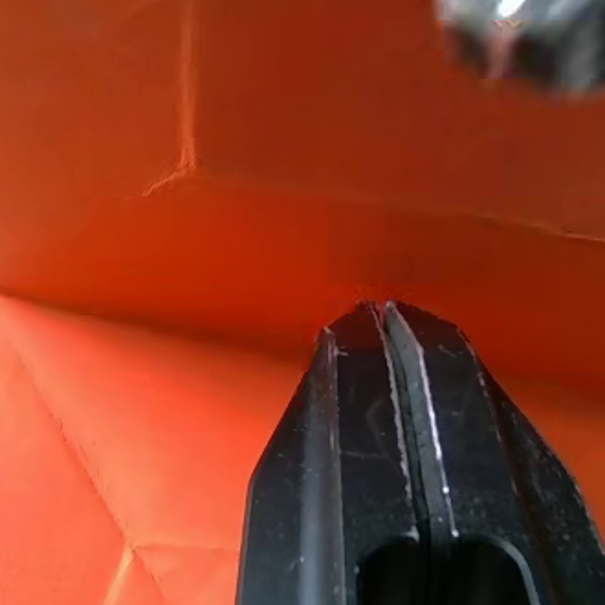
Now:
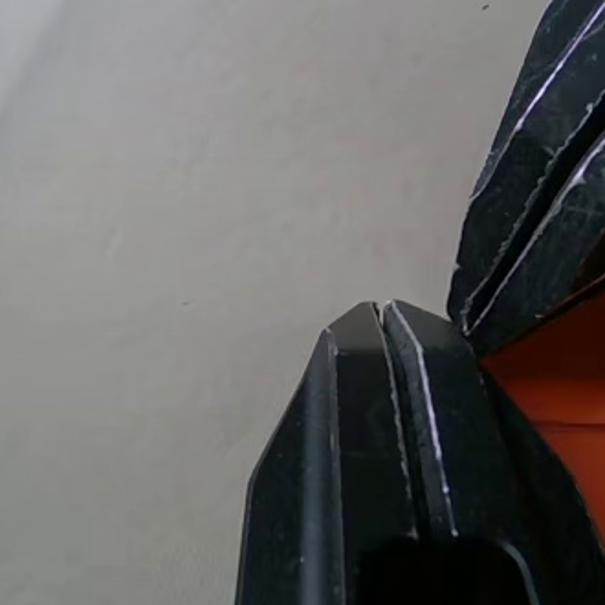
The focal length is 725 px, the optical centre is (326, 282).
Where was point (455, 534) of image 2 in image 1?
on the gripper
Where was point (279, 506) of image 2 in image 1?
on the gripper
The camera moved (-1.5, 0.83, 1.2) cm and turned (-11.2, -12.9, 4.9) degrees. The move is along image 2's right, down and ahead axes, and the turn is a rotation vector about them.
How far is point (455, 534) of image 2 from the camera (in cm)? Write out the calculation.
Same point in image 1: it moves with the camera, so can't triangulate
Depth ≈ 5.7 cm
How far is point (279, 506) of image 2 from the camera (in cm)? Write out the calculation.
Same point in image 1: it moves with the camera, so can't triangulate
Depth ≈ 6.3 cm
